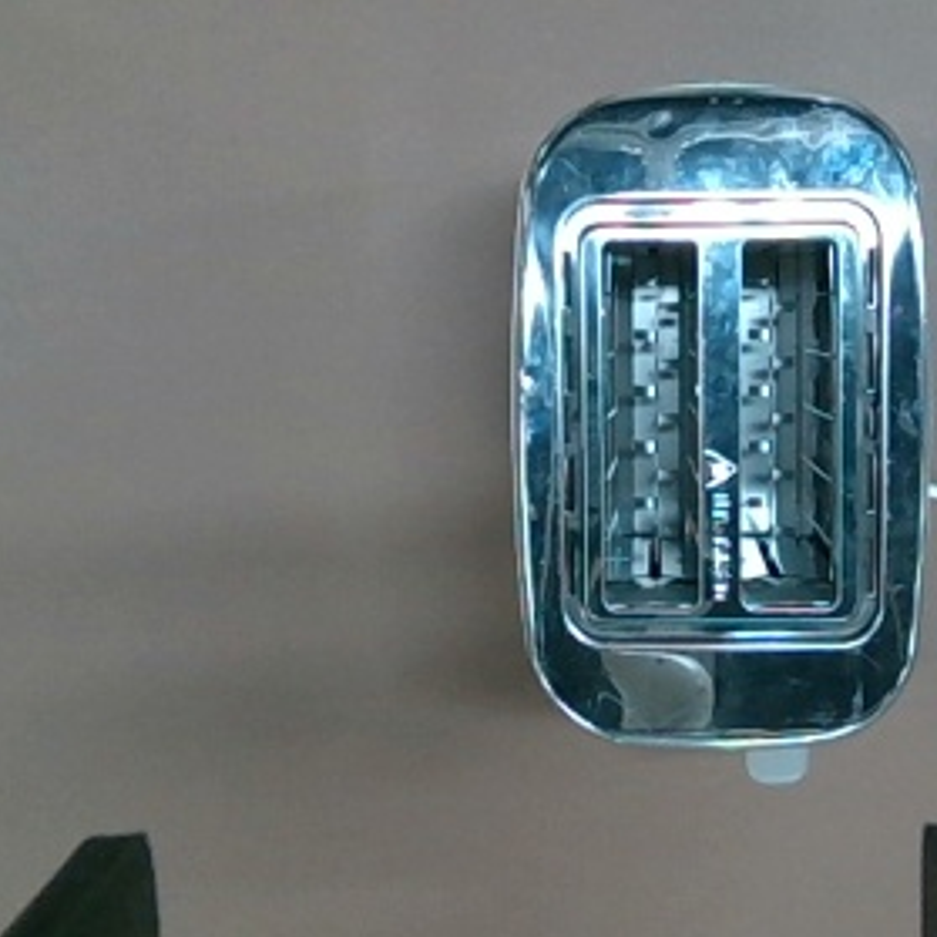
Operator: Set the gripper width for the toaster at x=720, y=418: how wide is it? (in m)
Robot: 0.154 meters
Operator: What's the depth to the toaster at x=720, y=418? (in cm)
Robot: 48.9 centimeters
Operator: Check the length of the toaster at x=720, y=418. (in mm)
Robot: 246 millimeters
